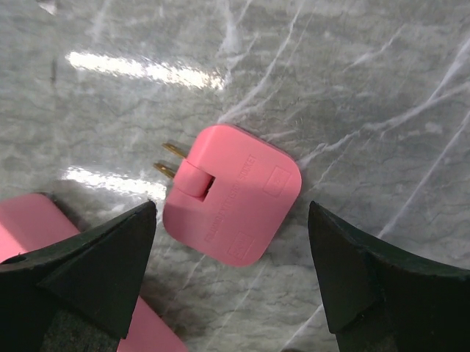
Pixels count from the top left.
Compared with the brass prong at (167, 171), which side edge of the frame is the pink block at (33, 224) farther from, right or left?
Right
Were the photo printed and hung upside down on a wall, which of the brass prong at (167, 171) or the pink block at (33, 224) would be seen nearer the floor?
The brass prong
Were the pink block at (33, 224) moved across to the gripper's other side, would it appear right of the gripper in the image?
Yes
